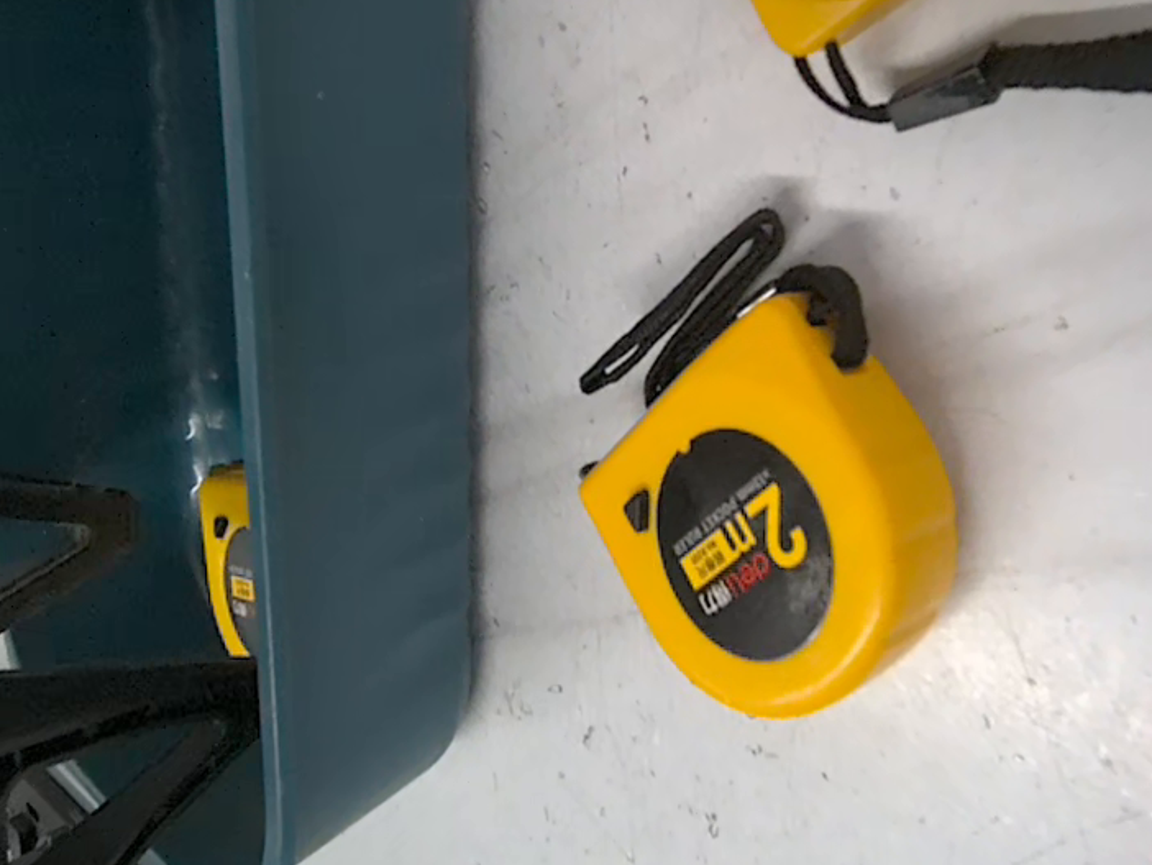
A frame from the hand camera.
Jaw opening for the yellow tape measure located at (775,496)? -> approx. 5.8 centimetres
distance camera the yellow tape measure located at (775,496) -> approx. 17.2 centimetres
